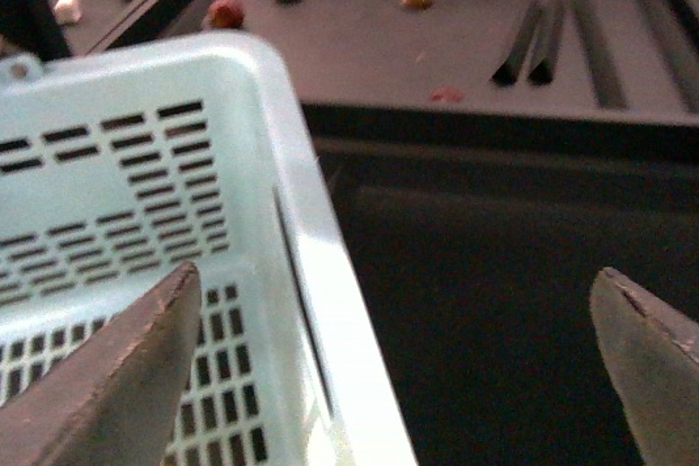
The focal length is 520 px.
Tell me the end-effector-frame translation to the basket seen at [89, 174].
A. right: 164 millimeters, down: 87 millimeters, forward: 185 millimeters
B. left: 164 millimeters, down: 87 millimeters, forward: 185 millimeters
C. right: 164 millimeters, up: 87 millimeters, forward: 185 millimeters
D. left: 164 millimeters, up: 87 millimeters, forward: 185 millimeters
B.
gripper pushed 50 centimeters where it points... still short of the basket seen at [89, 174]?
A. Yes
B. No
B.
